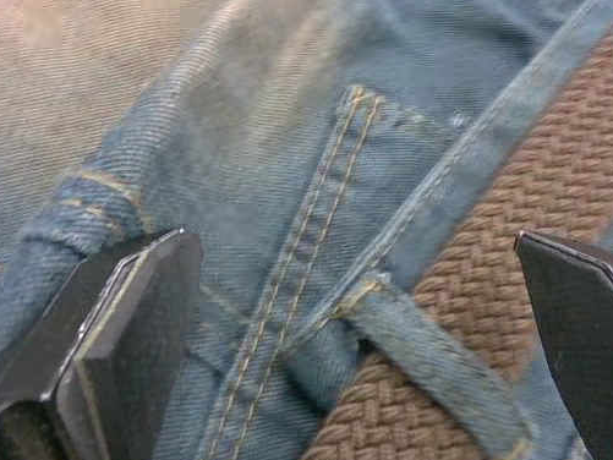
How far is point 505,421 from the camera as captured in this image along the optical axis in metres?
0.103

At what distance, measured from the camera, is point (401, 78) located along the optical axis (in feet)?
0.471

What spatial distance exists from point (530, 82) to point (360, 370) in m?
0.104

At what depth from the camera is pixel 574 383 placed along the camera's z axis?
7.9 cm

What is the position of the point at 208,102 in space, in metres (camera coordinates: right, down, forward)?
(-0.025, -0.033, 0.125)

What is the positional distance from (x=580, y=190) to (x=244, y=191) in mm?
88

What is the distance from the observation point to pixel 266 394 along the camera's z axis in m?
0.107

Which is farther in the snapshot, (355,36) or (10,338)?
(355,36)

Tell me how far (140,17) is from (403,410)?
13.0cm

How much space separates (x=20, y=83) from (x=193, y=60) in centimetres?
4.7

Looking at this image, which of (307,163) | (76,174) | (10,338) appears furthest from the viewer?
(307,163)

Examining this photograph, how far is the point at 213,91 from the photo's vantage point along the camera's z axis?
12.7 centimetres

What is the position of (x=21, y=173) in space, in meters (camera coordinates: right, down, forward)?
(-0.069, -0.014, 0.119)

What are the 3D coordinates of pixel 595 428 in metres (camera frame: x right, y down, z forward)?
(0.046, 0.031, 0.073)

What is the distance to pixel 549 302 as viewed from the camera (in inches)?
3.42

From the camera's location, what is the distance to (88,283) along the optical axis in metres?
0.070

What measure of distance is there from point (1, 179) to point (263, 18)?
0.274 feet

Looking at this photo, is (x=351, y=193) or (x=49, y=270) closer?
(x=49, y=270)

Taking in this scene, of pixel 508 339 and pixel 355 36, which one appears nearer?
pixel 508 339

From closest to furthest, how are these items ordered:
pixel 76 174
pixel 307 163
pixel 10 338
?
pixel 10 338, pixel 76 174, pixel 307 163

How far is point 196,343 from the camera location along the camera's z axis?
10.8 centimetres

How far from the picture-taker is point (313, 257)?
0.392 ft

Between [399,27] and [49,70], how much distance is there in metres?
0.104
